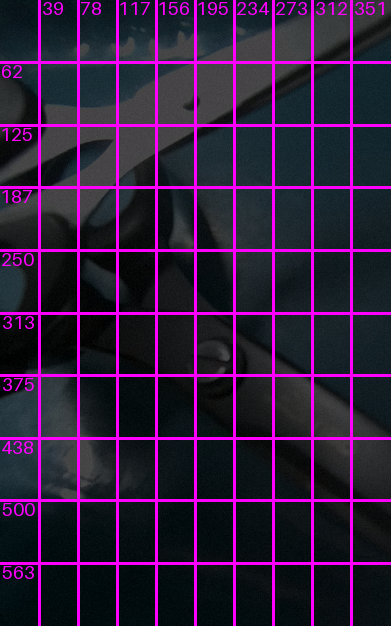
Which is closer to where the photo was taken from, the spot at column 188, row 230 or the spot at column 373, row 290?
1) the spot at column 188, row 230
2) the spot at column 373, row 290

2

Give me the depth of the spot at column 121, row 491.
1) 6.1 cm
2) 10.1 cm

2

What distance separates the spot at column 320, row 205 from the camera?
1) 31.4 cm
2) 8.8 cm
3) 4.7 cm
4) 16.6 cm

2

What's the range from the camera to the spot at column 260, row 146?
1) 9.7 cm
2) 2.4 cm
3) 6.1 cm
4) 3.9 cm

1

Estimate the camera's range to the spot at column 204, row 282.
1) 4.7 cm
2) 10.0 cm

2

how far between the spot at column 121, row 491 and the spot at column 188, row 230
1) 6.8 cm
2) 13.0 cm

1

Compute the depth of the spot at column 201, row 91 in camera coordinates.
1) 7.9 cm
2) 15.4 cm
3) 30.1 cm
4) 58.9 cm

1

